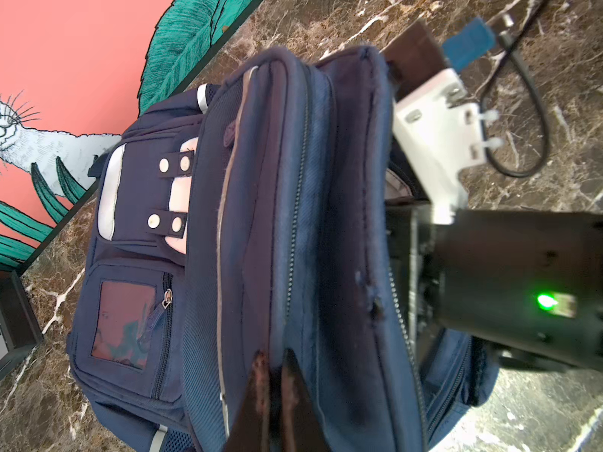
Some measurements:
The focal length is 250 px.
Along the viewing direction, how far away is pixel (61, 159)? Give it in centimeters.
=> 34.7 cm
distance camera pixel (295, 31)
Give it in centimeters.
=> 36.8 cm
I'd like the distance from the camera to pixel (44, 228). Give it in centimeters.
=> 38.8 cm
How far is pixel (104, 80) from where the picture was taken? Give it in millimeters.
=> 327 mm
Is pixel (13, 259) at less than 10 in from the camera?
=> No
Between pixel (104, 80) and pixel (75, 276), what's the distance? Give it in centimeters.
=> 27.5 cm
